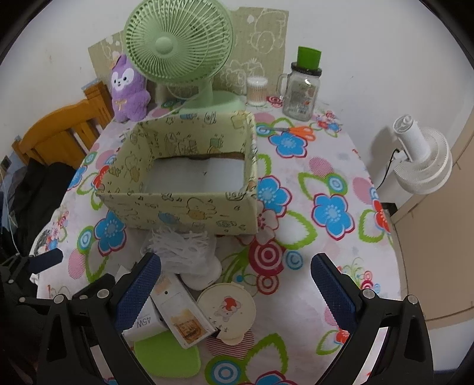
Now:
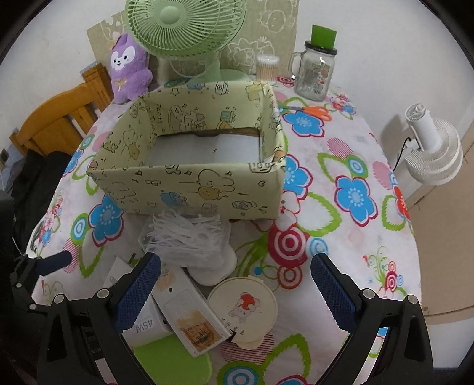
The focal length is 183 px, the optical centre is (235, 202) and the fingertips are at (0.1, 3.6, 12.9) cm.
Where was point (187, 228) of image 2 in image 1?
[180, 242]
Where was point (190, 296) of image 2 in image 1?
[182, 298]
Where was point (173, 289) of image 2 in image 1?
[168, 292]
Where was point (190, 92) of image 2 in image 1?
[183, 122]
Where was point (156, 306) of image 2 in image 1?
[154, 306]
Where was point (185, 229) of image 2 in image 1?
[178, 243]
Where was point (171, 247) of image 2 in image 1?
[166, 258]
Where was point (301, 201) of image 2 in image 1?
[280, 218]
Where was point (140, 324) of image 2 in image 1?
[140, 320]
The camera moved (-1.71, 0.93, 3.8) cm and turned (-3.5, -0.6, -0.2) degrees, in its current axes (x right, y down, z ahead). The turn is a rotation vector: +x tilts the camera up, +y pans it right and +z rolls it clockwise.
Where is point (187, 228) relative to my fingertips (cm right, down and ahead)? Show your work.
In image 1: (180, 242)
Lens distortion: small
Corrected for the turn = (180, 242) rotated by (3.5, 0.6, 0.2) degrees = (183, 230)
Shift in x = 183 - 187 = -4 px, too small to triangulate
Depth by eye ≈ 17.3 cm
Right of the camera ≈ -4.7 cm
Down from the camera ≈ 2.5 cm
From the fingertips = (right, down, depth) - fingertips = (-4.7, 2.5, 17.3) - (0.1, 3.6, 12.9) = (-4.8, -1.1, 4.4) cm
Between the fingers? no
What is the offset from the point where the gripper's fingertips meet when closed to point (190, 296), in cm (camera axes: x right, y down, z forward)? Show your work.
In image 1: (182, 298)
Lens distortion: too large to triangulate
Depth by eye ≈ 15.4 cm
Right of the camera ≈ -4.3 cm
Down from the camera ≈ 9.0 cm
From the fingertips = (right, down, depth) - fingertips = (-4.3, 9.0, 15.4) - (0.1, 3.6, 12.9) = (-4.4, 5.4, 2.5) cm
Between the fingers? no
